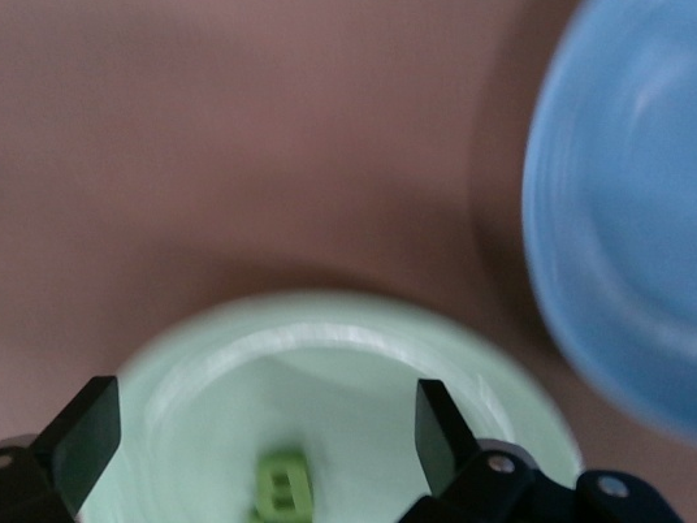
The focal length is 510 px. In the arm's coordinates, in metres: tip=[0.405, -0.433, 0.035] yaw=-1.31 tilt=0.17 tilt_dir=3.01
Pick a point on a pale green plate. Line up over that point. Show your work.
Pale green plate: at (206, 354)
Going straight down, the gripper lands at: (279, 351)
Gap right in the image ≈ -0.027 m
Gap up in the image ≈ 0.003 m
Image right, in the arm's axes = (cos(yaw), sin(yaw)) = (cos(-1.31), sin(-1.31)) = (0.258, -0.966)
Image up, in the arm's axes = (-sin(yaw), cos(yaw)) = (0.966, 0.258)
Move = gap right × image right + gap up × image up = -0.027 × (0.258, -0.966) + 0.003 × (0.966, 0.258) = (-0.004, 0.027) m
New position = tip + move = (0.405, -0.433) + (-0.004, 0.027) = (0.401, -0.406) m
Length of the move = √((-0.004)² + 0.027²) = 0.027 m
Lined up before the move (within 0.02 m)? 0.027 ≥ 0.02, so no
